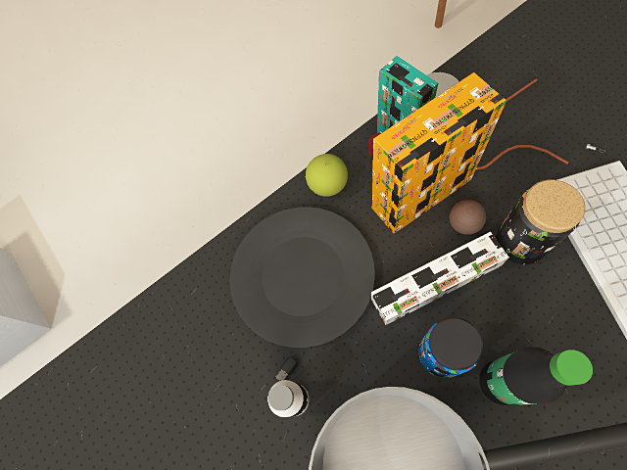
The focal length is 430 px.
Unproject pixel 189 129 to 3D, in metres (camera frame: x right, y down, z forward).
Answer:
(-0.457, -0.388, 1.592)

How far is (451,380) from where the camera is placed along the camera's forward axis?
612 millimetres

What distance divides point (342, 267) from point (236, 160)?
942 millimetres

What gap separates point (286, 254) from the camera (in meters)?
0.708

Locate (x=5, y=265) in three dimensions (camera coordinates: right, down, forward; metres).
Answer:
(-0.985, 0.099, 1.380)

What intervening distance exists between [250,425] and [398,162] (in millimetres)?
422

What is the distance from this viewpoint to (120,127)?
163.3 cm

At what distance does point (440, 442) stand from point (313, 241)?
13.52 inches

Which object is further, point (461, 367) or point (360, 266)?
point (360, 266)

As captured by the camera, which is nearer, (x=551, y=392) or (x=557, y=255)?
(x=551, y=392)

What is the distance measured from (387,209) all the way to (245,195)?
2.885 feet

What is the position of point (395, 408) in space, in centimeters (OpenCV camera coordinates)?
(11.4, 24.3, 60.3)

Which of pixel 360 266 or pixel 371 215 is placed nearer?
pixel 360 266

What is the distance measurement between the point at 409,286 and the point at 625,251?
32.5 centimetres

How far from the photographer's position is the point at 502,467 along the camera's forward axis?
46.7cm

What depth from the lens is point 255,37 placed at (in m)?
1.727

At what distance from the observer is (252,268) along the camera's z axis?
2.295 ft

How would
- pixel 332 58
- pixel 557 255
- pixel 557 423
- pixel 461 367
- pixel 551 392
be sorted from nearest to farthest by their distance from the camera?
pixel 551 392, pixel 461 367, pixel 557 423, pixel 557 255, pixel 332 58

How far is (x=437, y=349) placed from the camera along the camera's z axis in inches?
20.74

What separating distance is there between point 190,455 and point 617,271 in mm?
668

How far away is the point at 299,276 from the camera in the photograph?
0.691 m

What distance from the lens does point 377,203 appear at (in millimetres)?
681

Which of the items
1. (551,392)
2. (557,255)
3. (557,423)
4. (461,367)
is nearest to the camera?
(551,392)
